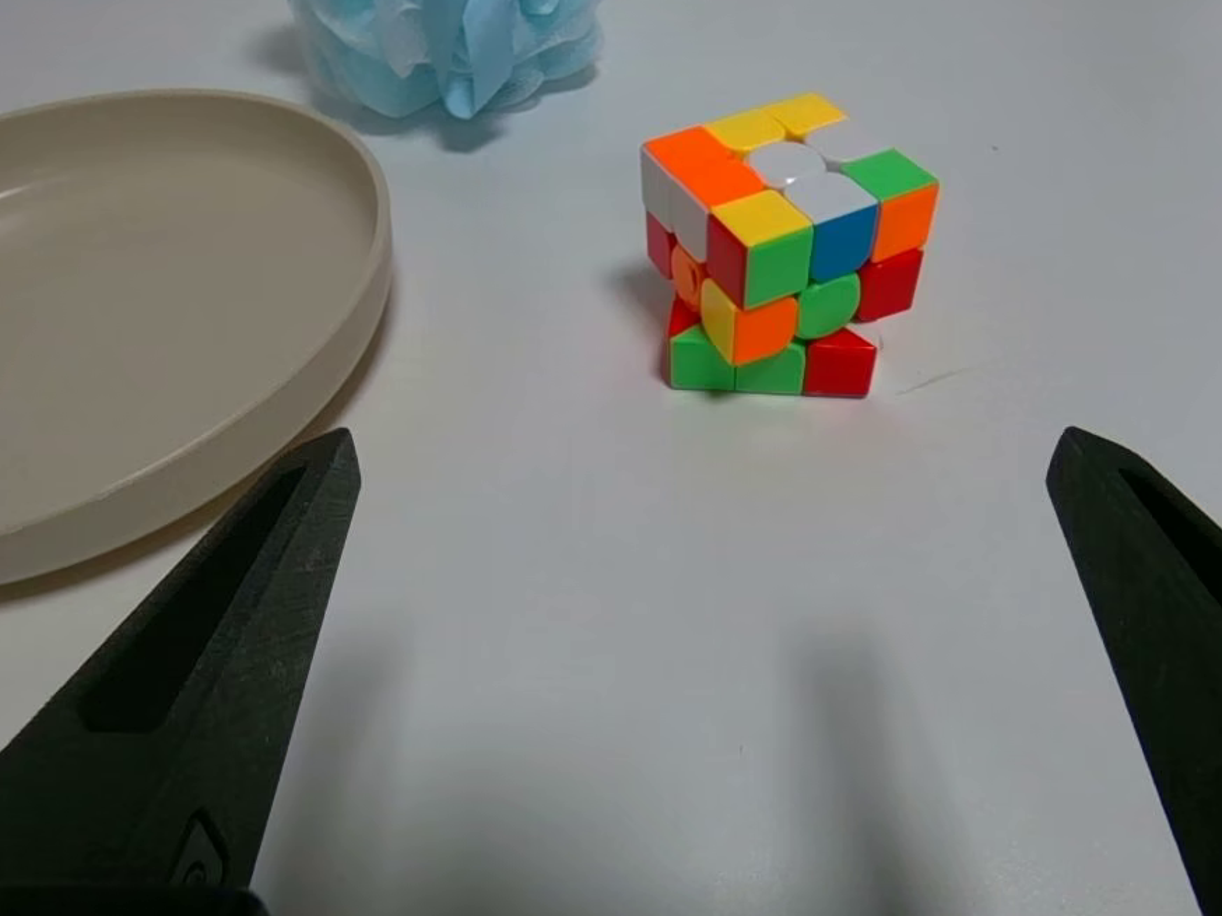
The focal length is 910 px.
Which way across the photo must the puzzle cube at column 792, row 206 be dragged so that it reaches the plate at column 52, row 311? Answer right or left. left
width of the puzzle cube at column 792, row 206 less than 200 millimetres? yes
